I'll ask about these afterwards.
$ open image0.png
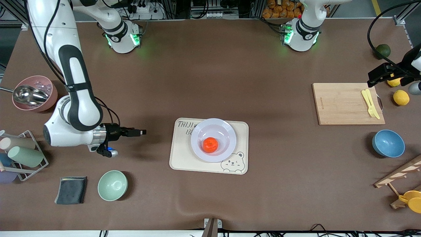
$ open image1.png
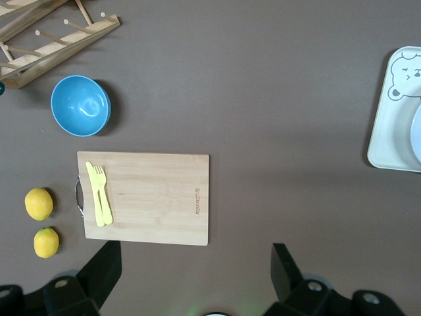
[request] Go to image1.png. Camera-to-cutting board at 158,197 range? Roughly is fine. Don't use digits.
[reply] Twenty-five inches.
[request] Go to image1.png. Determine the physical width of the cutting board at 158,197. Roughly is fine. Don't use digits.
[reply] Thirteen inches.
